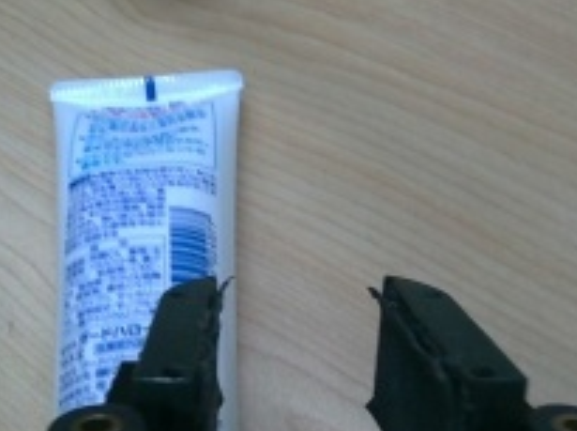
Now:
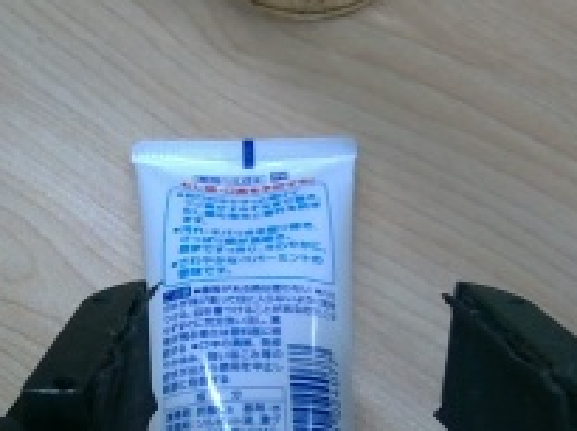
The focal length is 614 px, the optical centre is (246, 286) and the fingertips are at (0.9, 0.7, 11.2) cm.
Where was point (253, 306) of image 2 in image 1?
[142, 182]
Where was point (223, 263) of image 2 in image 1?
[120, 157]
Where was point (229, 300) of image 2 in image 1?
[122, 179]
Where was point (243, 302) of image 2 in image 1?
[133, 181]
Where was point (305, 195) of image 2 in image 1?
[195, 110]
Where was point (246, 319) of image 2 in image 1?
[135, 192]
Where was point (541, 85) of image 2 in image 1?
[404, 30]
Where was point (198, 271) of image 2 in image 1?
[97, 163]
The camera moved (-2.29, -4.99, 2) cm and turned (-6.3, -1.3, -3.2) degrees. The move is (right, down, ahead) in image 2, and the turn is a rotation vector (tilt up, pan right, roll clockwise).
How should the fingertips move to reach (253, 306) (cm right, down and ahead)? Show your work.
Match in image 1: (142, 182)
Lens distortion: small
Corrected for the turn = (142, 182) rotated by (6.3, 1.3, 3.2) degrees = (162, 106)
Parallax in y = 106 - 306 = -200 px
Pixels from centre = 106 - 286 = -180 px
Depth = (focal length · move down - pixels from centre · move ahead) / parallax = (614 · (-4.99) - (-180) · 2) / (-200) = (-3063.86 - (-360)) / (-200) = -2703.86 / (-200) = 13.5 cm
Right of the camera = (x - centre x) · depth / focal length = (253 - 246) · 13.5 / 614 = 0.2 cm
Down from the camera = (y - centre y) · depth / focal length = (306 - 286) · 13.5 / 614 = 0.4 cm
Offset = (right, down, depth) - fingertips = (0.2, 0.4, 13.5) - (0.9, 0.7, 11.2) = (-0.7, -0.3, 2.3) cm
Between the fingers? no
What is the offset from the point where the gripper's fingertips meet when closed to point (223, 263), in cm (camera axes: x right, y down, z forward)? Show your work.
Match in image 1: (120, 157)
Lens distortion: small
Corrected for the turn = (120, 157) rotated by (6.3, 1.3, 3.2) degrees = (140, 79)
Parallax in y = 79 - 263 = -184 px
Pixels from centre = 79 - 286 = -207 px
Depth = (focal length · move down - pixels from centre · move ahead) / parallax = (614 · (-4.99) - (-207) · 2) / (-184) = (-3063.86 - (-414)) / (-184) = -2649.86 / (-184) = 14.4 cm
Right of the camera = (x - centre x) · depth / focal length = (223 - 246) · 14.4 / 614 = -0.5 cm
Down from the camera = (y - centre y) · depth / focal length = (263 - 286) · 14.4 / 614 = -0.5 cm
Offset = (right, down, depth) - fingertips = (-0.5, -0.5, 14.4) - (0.9, 0.7, 11.2) = (-1.4, -1.2, 3.2) cm
Between the fingers? no
